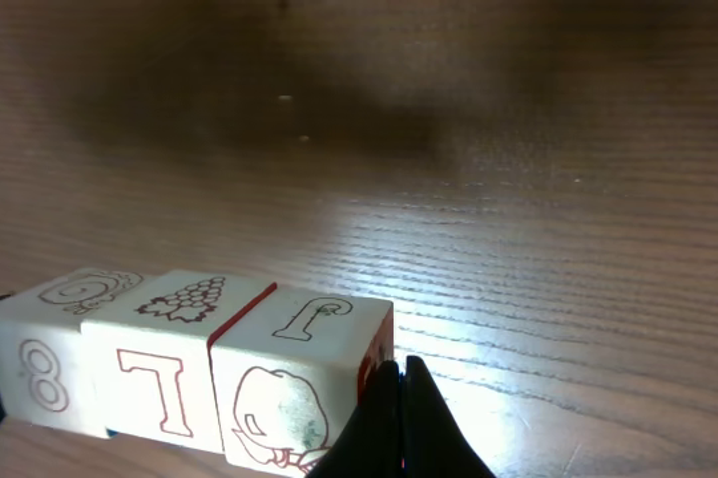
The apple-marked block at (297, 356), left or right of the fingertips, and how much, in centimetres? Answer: left by 1.7 centimetres
